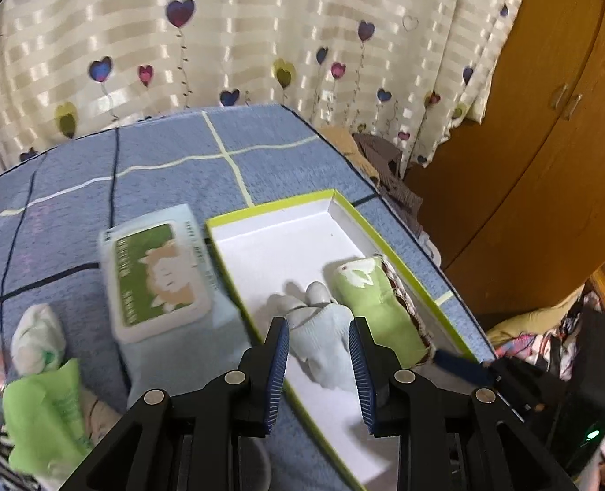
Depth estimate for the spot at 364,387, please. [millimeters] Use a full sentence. Relative to the camera, the spot at 364,387 sits at a depth of 80 mm.
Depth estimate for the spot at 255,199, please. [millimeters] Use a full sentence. Relative to the camera, the spot at 255,199 sits at a depth of 319 mm.
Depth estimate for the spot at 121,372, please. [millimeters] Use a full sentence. Relative to the camera, the spot at 121,372 sits at a depth of 163 mm.
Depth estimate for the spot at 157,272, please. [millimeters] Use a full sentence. Relative to the camera, the spot at 157,272 sits at a depth of 156 mm.
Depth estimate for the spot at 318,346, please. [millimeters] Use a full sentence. Relative to the camera, the spot at 318,346 sits at a depth of 187 mm.
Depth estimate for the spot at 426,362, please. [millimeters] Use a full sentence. Relative to the camera, the spot at 426,362 sits at a depth of 188 mm.
